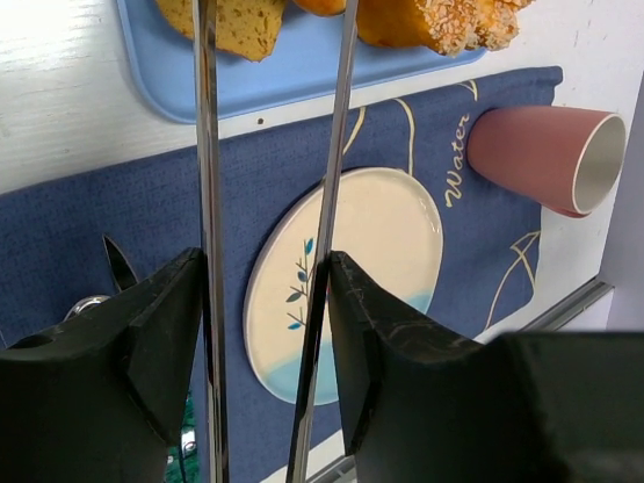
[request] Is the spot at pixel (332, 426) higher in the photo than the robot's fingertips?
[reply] No.
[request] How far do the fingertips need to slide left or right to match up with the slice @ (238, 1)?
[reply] Left: 0.018 m.
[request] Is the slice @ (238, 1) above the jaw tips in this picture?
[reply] Yes.
